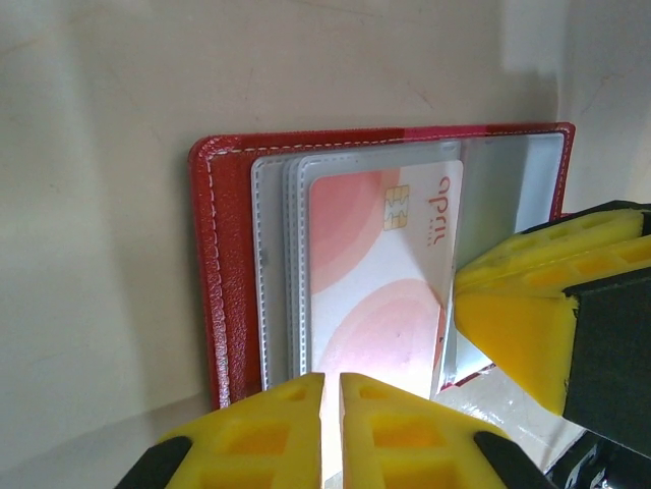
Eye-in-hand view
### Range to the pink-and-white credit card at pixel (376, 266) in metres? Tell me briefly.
Maybe 0.106 m.

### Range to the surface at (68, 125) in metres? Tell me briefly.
Maybe 0.065 m.

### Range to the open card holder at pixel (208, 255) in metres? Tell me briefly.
Maybe 0.081 m.

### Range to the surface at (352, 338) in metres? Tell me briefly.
Maybe 0.107 m.

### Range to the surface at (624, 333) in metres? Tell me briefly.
Maybe 0.096 m.

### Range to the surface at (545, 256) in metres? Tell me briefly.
Maybe 0.129 m.

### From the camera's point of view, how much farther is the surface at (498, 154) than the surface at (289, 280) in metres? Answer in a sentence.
The surface at (498, 154) is 0.038 m farther back.

